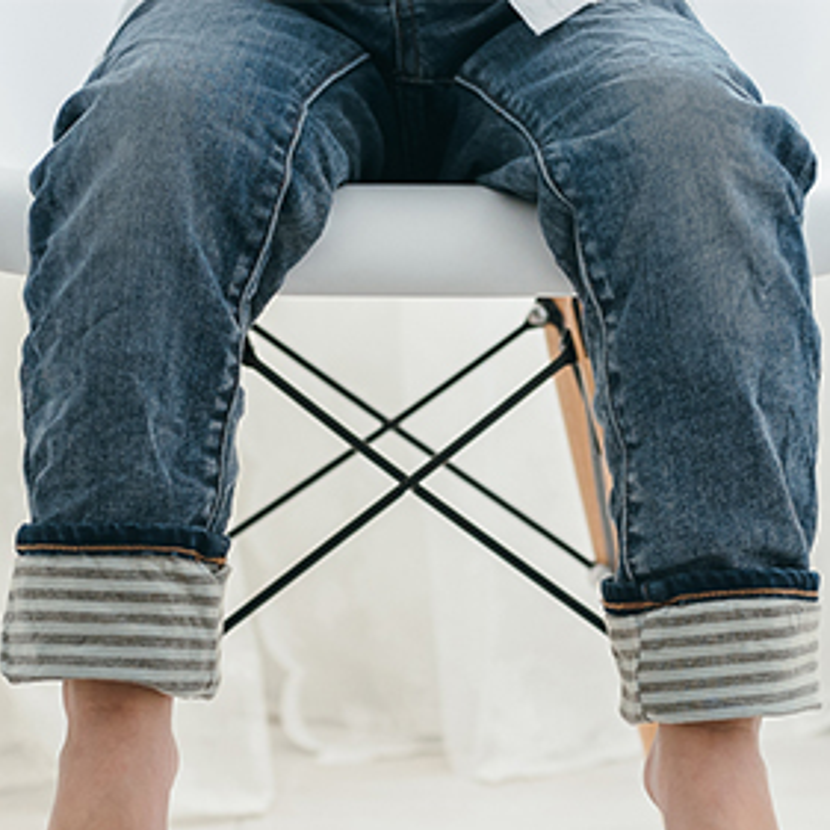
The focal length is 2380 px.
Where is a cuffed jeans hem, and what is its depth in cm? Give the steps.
Pixel: (116, 618)
Endpoints: (10, 609), (220, 624)
Apparent span = √((220 - 10)² + (624 - 609)²) = 211 px
True span ≈ 9.6 cm
Depth = focal length × true span / apparent span = 2380 × 9.6 / 211 = 108.3 cm
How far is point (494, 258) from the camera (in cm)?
120.2
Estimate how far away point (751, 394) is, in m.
1.10
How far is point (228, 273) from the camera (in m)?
1.13
